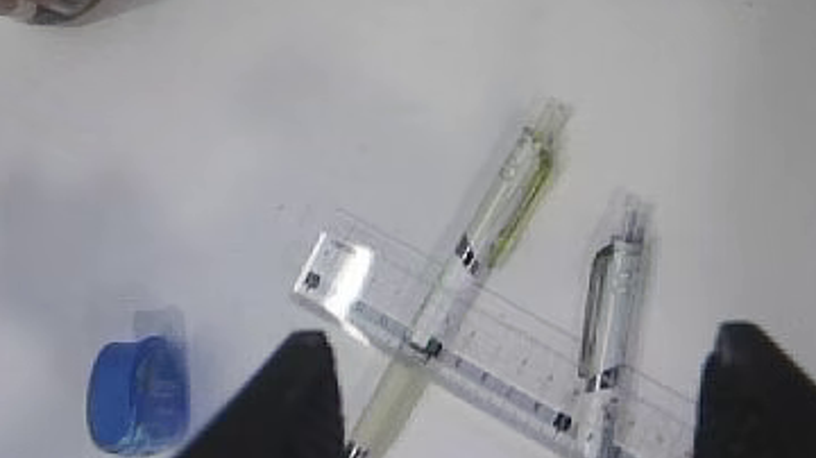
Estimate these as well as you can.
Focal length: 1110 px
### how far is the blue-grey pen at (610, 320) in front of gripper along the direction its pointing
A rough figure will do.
8 in

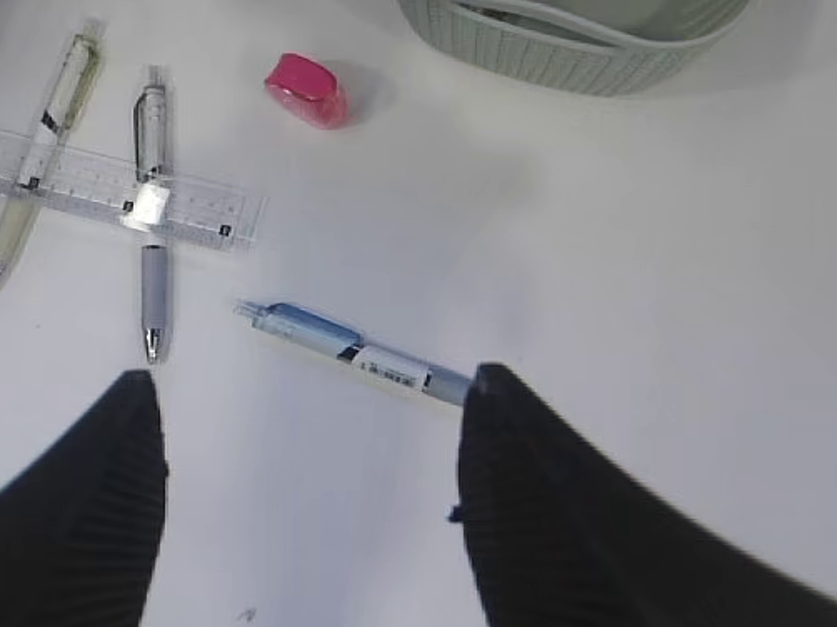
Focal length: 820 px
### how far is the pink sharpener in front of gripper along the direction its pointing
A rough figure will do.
11 in

